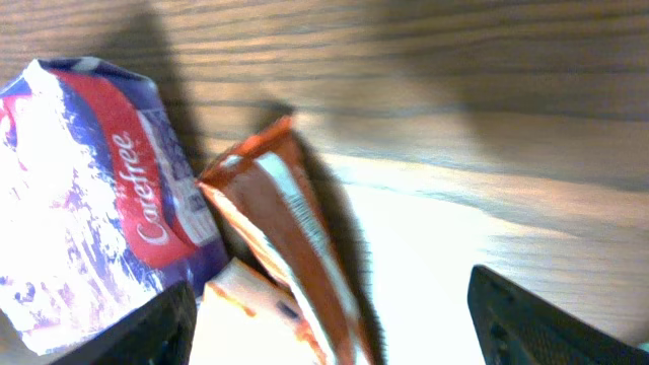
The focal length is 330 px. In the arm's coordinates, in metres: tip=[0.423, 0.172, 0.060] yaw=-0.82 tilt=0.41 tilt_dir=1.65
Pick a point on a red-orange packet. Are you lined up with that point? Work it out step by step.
Red-orange packet: at (254, 183)
Spot straight below the gripper: (367, 229)
Error right in the picture ~ -0.042 m
Error up in the picture ~ 0.025 m
Picture right, in the arm's axes = (cos(yaw), sin(yaw)) = (cos(-0.82), sin(-0.82)) = (0.682, -0.731)
Picture up, in the arm's axes = (-sin(yaw), cos(yaw)) = (0.731, 0.682)
Move = error right * picture right + error up * picture up = -0.042 * (0.682, -0.731) + 0.025 * (0.731, 0.682) = (-0.010, 0.048) m
New position = tip + move = (0.423, 0.172) + (-0.010, 0.048) = (0.413, 0.220) m
Length of the move = sqrt((-0.010)**2 + 0.048**2) = 0.049 m
Lined up (within 0.02 m)? 0.049 >= 0.02, so no
